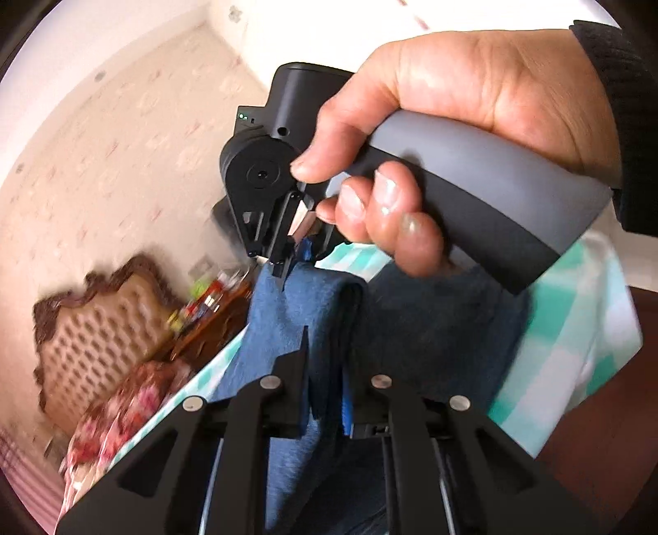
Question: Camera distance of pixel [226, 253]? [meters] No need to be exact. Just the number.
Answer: 1.48

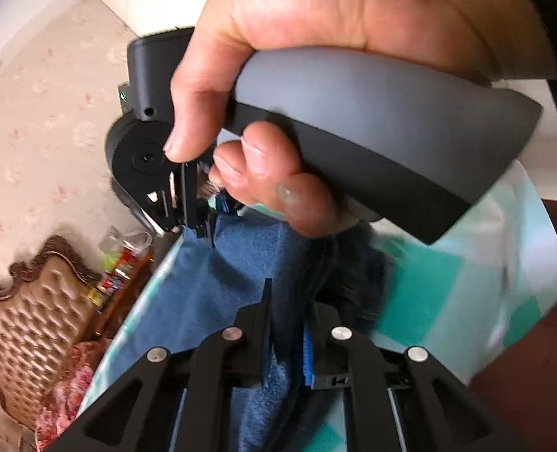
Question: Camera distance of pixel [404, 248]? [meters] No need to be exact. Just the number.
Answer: 0.12

